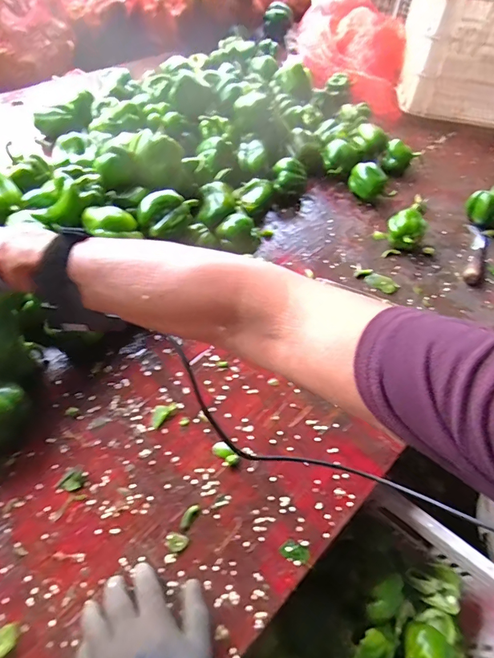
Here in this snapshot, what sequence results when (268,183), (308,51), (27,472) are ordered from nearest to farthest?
(27,472), (268,183), (308,51)

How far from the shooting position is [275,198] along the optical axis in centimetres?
80.1

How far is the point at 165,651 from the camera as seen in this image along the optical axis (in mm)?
376

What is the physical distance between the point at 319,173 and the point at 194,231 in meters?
0.35

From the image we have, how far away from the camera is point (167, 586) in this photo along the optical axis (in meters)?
0.43

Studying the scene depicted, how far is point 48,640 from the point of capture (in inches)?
15.72

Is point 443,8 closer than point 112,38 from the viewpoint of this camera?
Yes

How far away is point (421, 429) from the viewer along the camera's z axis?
0.677 ft

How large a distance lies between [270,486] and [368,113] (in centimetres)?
87.6

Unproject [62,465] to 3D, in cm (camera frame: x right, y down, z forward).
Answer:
(-22.9, 16.9, 49.4)

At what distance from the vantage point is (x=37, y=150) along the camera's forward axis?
897mm

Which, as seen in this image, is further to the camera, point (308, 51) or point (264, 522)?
point (308, 51)

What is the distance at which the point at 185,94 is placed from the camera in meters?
0.86

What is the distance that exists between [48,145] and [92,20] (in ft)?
1.87

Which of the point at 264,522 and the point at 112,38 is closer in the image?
the point at 264,522

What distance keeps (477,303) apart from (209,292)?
59.9cm

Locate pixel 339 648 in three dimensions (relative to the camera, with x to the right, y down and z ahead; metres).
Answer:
(0.115, 0.398, 0.496)

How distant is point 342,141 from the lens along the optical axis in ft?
2.79

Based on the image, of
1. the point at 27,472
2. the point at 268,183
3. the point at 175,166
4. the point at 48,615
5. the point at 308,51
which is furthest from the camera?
the point at 308,51

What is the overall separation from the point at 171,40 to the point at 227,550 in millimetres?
1359

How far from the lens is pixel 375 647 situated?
1.586ft

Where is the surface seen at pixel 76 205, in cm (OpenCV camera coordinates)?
(-25.4, -18.3, 59.1)

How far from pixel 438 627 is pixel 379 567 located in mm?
94
